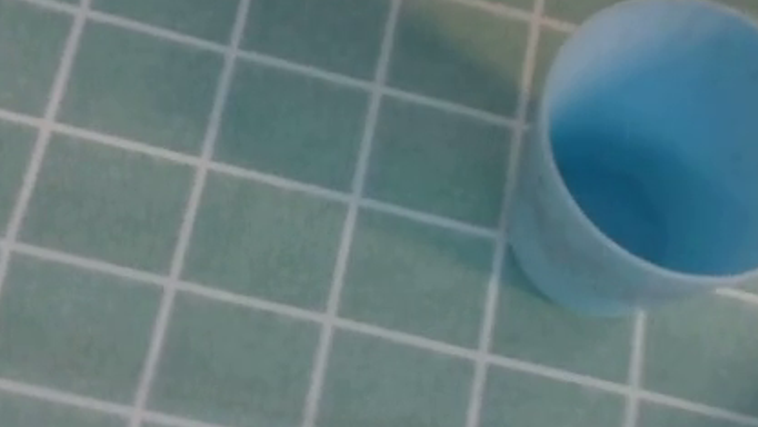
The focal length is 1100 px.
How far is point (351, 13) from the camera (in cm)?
40.7
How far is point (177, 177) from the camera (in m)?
0.37
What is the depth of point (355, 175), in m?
0.38
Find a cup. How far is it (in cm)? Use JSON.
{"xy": [669, 153], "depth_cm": 36.5}
